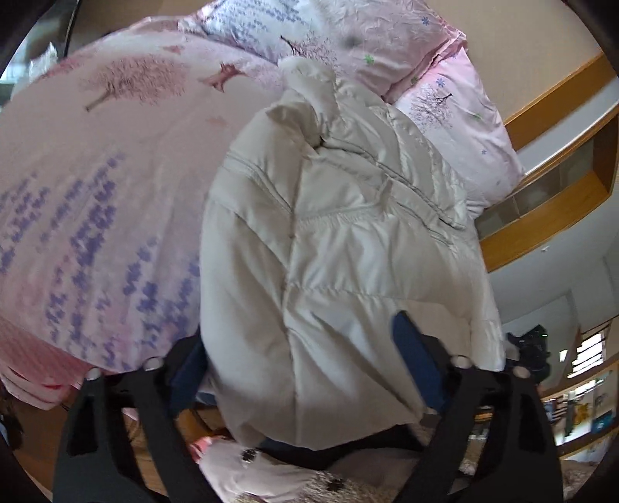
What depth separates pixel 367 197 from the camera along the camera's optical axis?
169mm

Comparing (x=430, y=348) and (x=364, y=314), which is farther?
(x=364, y=314)

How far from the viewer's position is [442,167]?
0.356 metres

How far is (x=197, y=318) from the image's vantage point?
11.1 cm

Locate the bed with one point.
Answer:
(97, 201)

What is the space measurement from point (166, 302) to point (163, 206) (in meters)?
0.059

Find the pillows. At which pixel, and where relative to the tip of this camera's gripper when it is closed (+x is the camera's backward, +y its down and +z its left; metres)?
[457, 116], offset (-0.316, -0.385, -0.379)

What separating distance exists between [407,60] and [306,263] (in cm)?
54.9

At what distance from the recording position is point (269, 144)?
0.143m

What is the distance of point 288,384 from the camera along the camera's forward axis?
86mm

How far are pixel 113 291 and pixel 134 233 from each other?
0.113ft

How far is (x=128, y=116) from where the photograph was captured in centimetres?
12.3

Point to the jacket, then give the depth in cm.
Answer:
(348, 248), 13.9 cm

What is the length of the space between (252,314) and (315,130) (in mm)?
183

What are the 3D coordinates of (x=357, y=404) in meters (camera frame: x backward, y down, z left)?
(-0.094, 0.070, -0.023)

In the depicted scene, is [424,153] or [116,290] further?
[424,153]

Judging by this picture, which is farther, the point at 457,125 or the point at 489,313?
the point at 457,125

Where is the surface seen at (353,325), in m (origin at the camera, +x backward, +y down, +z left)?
(-0.115, 0.036, -0.022)

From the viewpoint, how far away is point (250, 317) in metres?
0.094

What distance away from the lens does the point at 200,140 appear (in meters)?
0.161
